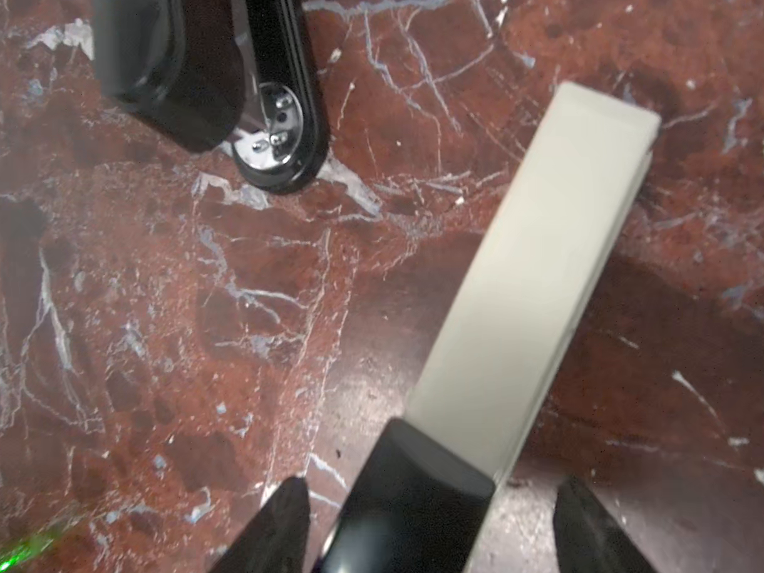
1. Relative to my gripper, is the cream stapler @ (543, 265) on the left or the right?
The cream stapler @ (543, 265)? right.
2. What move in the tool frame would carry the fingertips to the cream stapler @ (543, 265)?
It's 1.1in right, 1.7in up and 0.8in forward.
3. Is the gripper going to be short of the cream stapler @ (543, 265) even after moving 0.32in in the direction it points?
Yes.
